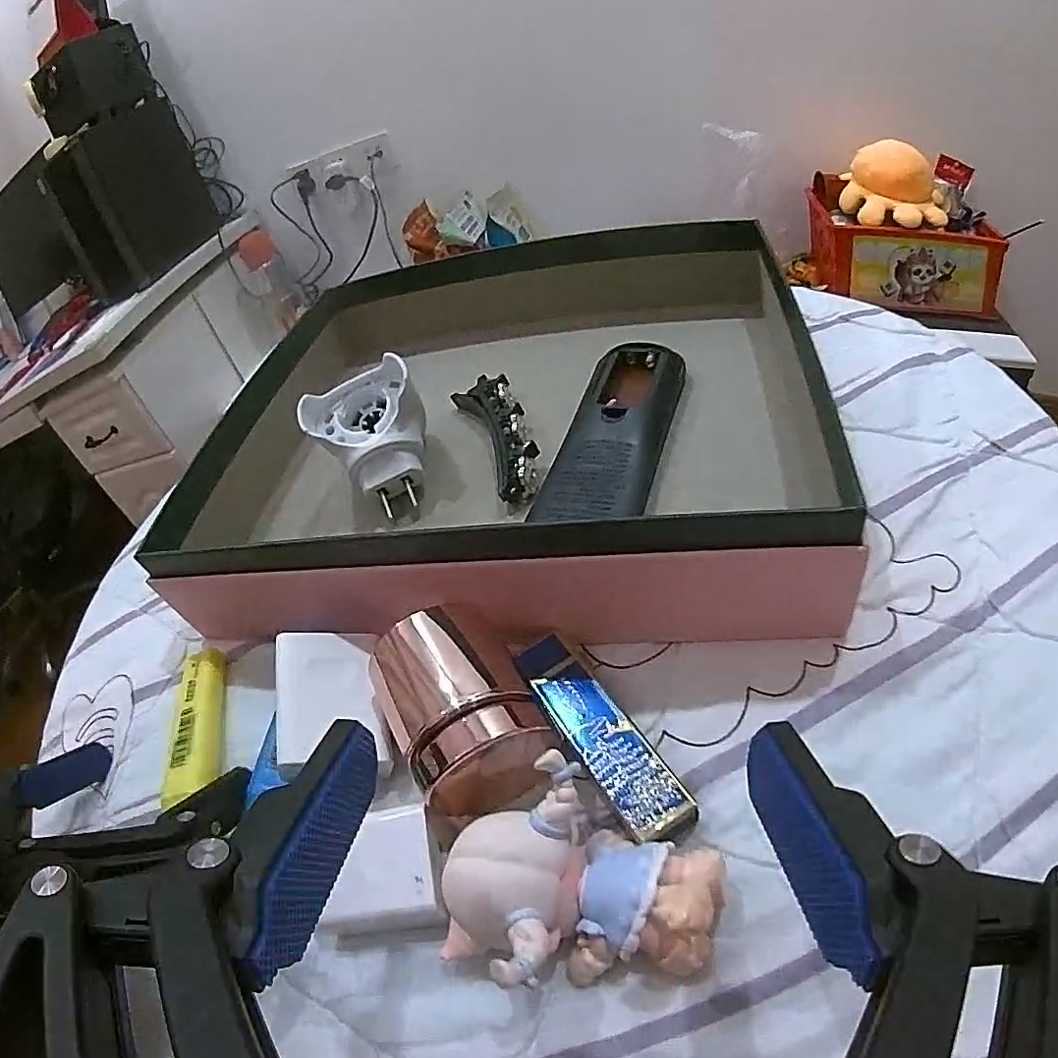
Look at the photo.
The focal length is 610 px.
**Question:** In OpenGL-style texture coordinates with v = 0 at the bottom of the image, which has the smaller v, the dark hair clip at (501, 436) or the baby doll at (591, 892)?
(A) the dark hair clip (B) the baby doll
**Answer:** (B)

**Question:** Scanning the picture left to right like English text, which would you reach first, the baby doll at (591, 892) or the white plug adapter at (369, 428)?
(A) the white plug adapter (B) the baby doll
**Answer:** (A)

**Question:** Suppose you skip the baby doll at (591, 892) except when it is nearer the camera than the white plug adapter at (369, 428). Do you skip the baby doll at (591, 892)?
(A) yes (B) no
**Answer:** (B)

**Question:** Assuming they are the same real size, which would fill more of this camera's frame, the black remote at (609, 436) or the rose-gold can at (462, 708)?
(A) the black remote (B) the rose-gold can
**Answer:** (B)

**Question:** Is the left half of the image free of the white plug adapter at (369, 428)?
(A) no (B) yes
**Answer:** (A)

